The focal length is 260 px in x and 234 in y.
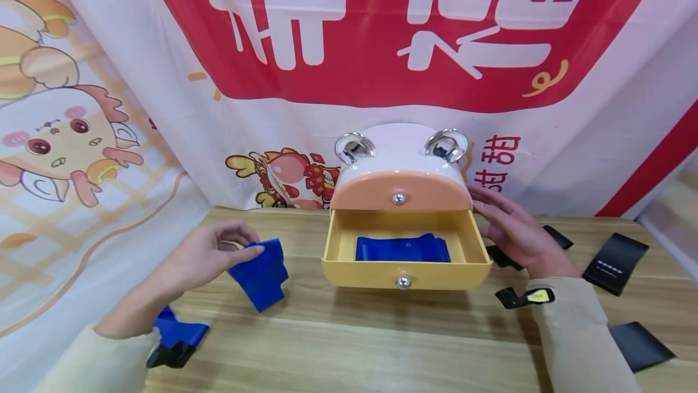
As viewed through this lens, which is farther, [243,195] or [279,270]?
[243,195]

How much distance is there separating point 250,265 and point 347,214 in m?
0.20

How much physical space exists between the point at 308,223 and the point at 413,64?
0.44 meters

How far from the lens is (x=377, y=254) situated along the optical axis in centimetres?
42.3

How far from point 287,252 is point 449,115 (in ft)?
1.47

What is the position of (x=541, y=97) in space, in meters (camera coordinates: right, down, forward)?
(0.307, -0.179, 0.429)

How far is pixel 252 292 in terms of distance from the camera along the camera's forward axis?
1.321 feet

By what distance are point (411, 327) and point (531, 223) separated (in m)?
0.26

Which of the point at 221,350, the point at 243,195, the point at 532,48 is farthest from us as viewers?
the point at 243,195

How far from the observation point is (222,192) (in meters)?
0.66

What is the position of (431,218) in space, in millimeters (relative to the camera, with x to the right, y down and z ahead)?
(144, 47, 489)

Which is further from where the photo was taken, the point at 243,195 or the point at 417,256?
the point at 243,195

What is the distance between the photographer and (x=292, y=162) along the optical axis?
588mm

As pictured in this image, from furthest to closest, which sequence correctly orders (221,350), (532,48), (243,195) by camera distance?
1. (243,195)
2. (221,350)
3. (532,48)

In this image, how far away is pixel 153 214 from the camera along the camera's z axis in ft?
1.89

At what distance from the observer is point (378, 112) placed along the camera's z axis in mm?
485

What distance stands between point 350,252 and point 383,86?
0.32 metres

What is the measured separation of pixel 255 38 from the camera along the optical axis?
1.331 ft

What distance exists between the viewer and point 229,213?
28.18 inches

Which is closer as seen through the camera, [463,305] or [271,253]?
[271,253]

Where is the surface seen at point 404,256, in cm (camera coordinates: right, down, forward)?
(8.0, 10.6, 41.5)

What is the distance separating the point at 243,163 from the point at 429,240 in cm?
47.6

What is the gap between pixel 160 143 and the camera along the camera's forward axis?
0.59 meters
